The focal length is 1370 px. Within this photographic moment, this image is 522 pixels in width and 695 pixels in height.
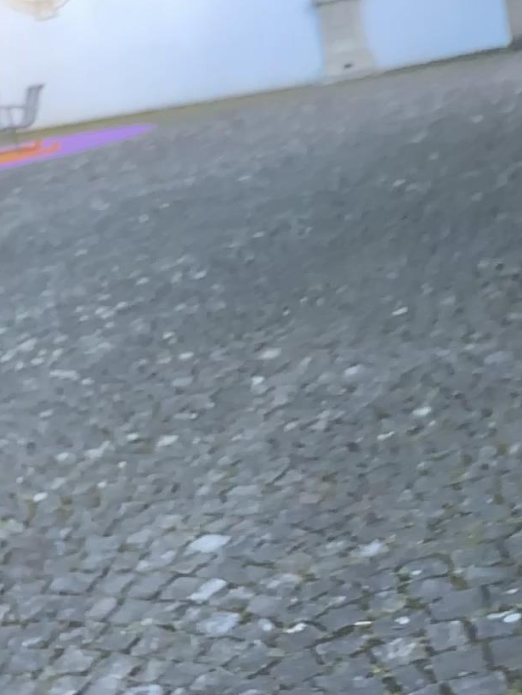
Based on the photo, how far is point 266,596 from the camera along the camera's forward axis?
116 inches

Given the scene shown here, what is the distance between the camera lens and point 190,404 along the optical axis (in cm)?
452

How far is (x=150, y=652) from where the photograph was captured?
283cm

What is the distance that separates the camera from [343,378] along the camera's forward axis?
443 cm

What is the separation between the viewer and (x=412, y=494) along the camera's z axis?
3327mm
